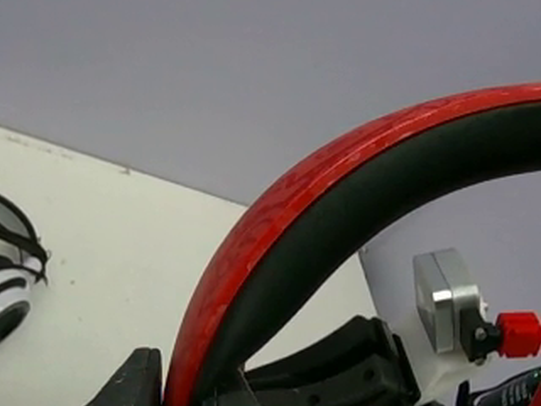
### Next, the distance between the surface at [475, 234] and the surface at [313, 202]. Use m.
0.976 metres

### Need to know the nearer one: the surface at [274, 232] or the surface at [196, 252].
The surface at [274, 232]

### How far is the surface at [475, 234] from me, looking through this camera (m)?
1.043 metres

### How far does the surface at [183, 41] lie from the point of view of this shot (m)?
0.772 metres

